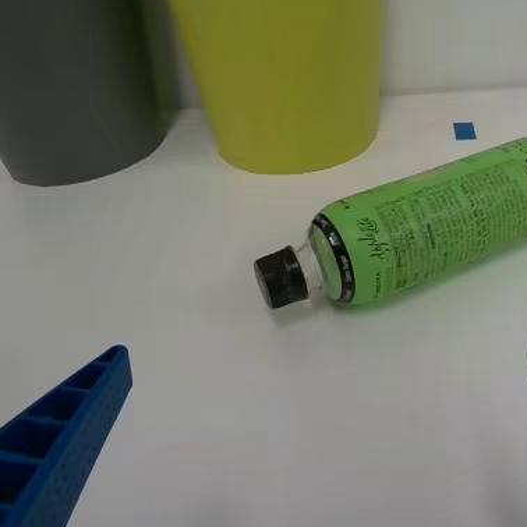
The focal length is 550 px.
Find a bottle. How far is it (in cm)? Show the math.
Position in the image: (384, 241)
Edges: (397, 181), (433, 278)
Apparent size = √((433 − 397)² + (278 − 181)²) = 103 px
Actual size ≈ 6.1 cm
Distance = focal length × actual size ÷ apparent size = 550 × 6.1 ÷ 103 = 32.6 cm
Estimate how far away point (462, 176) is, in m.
0.331
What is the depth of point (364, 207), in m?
0.312
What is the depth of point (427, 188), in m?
0.323
